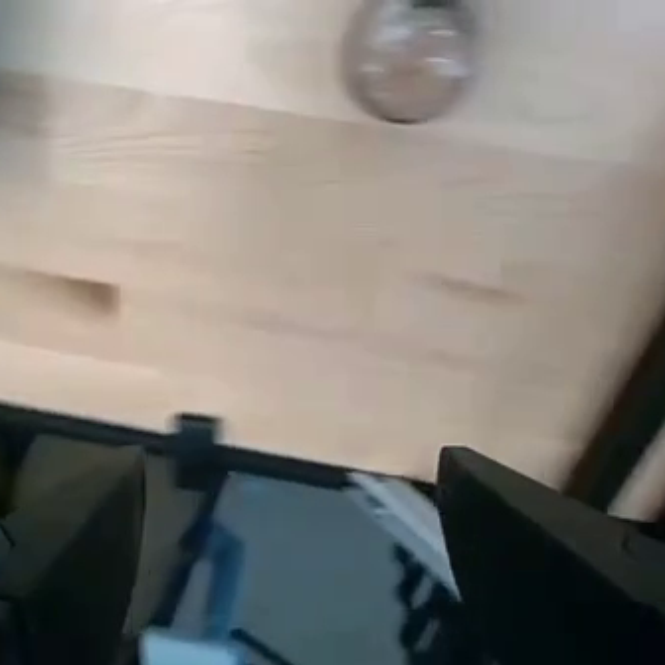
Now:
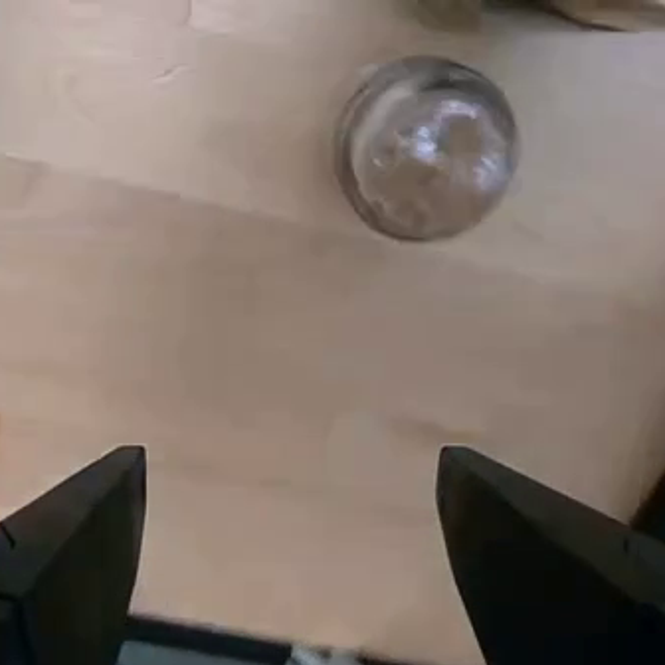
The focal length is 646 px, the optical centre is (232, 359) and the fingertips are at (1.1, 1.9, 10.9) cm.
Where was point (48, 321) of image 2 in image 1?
[151, 212]
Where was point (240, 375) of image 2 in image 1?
[297, 246]
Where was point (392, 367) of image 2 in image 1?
[418, 234]
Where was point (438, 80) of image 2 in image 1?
out of view
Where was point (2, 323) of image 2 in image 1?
[118, 215]
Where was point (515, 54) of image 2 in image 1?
out of view
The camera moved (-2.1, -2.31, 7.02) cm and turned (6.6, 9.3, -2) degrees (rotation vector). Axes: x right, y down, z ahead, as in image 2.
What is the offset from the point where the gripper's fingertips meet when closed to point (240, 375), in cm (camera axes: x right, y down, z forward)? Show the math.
Same point in image 1: (297, 246)
Lens distortion: small
With the camera's turn undone = (297, 246) rotated by (-6.6, -9.3, 2) degrees = (194, 322)
Shift in y = 322 - 375 = -53 px
Pixels from centre = 322 - 359 = -37 px
Depth = (focal length · move down - pixels from centre · move ahead) / shift = (646 · (-2.31) - (-37) · 7.02) / (-53) = (-1492.26 - (-259.74)) / (-53) = -1232.52 / (-53) = 23.3 cm
Right of the camera = (x - centre x) · depth / focal length = (240 - 232) · 23.3 / 646 = 0.3 cm
Down from the camera = (y - centre y) · depth / focal length = (375 - 359) · 23.3 / 646 = 0.6 cm
From the fingertips = (right, down, depth) - fingertips = (0.3, 0.6, 23.3) - (1.1, 1.9, 10.9) = (-0.8, -1.3, 12.4) cm
Between the fingers? no
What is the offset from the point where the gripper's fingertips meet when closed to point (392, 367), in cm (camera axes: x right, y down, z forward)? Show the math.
Same point in image 1: (418, 234)
Lens distortion: small
With the camera's turn undone = (418, 234) rotated by (-6.6, -9.3, 2) degrees = (309, 317)
Shift in x = 309 - 392 = -83 px
Pixels from centre = 309 - 232 = 77 px
Depth = (focal length · move right - pixels from centre · move ahead) / shift = (646 · (-2.1) - 77 · 7.02) / (-83) = (-1356.6 - 540.54) / (-83) = -1897.14 / (-83) = 22.9 cm
Right of the camera = (x - centre x) · depth / focal length = (392 - 232) · 22.9 / 646 = 5.7 cm
Down from the camera = (y - centre y) · depth / focal length = (367 - 359) · 22.9 / 646 = 0.3 cm
From the fingertips = (right, down, depth) - fingertips = (5.7, 0.3, 22.9) - (1.1, 1.9, 10.9) = (4.6, -1.6, 12.0) cm
Between the fingers? no
